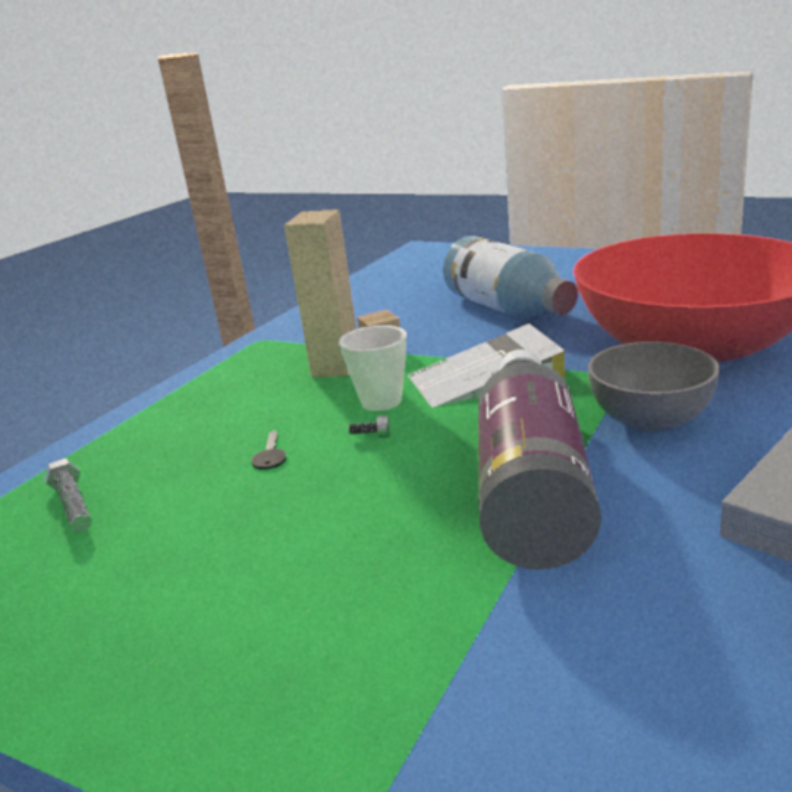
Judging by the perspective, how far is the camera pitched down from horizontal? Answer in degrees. 25
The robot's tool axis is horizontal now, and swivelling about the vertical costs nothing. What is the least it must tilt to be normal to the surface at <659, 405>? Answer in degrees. 6
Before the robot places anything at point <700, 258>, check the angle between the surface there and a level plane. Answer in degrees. 66
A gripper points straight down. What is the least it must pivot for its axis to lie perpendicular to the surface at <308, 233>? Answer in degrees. 90
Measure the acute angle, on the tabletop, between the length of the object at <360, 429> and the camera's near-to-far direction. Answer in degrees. 84
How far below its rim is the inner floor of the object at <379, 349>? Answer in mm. 49
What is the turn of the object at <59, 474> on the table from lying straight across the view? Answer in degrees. 61
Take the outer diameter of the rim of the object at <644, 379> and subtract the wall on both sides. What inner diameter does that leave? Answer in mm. 77
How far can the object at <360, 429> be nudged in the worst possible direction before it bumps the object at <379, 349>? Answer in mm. 30
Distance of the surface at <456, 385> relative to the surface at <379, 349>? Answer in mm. 76
